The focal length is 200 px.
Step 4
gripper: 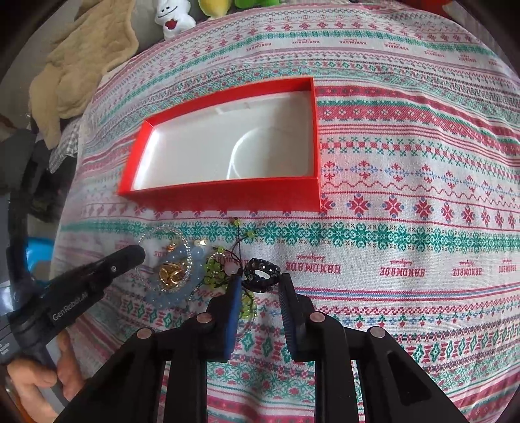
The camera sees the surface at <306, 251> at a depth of 145mm.
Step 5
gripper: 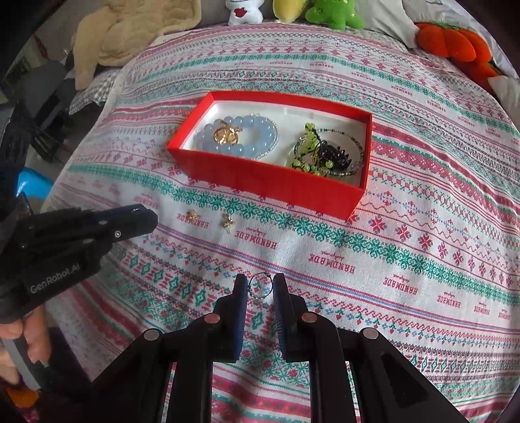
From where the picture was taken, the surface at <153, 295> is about 171mm away.
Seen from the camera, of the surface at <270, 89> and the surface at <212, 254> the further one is the surface at <270, 89>.
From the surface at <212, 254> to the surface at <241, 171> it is 81mm.
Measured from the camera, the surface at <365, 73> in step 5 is 227mm away.
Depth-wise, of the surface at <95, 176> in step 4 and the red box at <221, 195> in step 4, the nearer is the red box at <221, 195> in step 4.
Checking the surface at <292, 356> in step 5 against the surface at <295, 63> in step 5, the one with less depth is the surface at <292, 356> in step 5.
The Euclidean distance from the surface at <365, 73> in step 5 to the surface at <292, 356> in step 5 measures 389mm.
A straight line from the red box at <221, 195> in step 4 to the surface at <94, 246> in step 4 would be 244mm long.
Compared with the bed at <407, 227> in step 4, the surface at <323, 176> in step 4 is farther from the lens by 33mm.
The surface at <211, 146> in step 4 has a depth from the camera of 157mm.
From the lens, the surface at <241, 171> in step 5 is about 166mm away.
